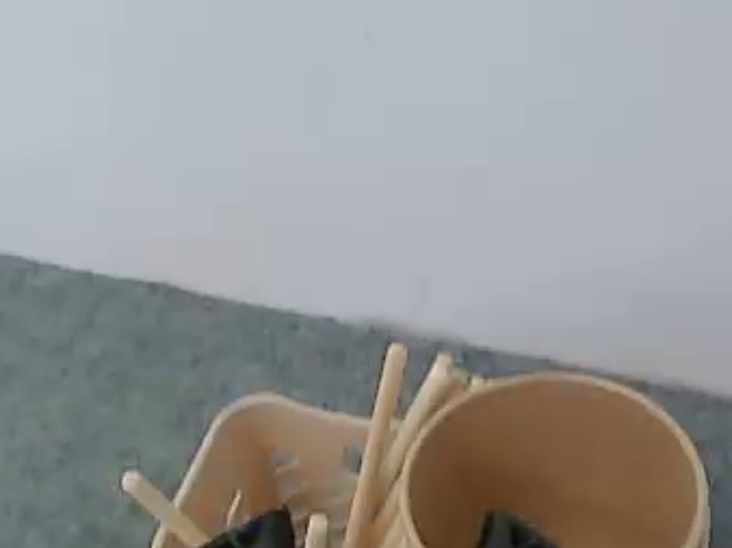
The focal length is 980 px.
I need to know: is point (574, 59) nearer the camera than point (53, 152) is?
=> Yes.
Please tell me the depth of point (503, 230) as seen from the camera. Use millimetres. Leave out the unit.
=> 504
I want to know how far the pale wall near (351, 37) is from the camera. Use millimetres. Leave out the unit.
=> 449
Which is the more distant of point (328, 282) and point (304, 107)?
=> point (328, 282)
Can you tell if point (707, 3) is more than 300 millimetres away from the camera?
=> Yes.
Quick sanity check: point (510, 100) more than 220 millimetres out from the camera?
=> Yes.
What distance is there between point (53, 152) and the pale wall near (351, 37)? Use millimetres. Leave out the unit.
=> 202
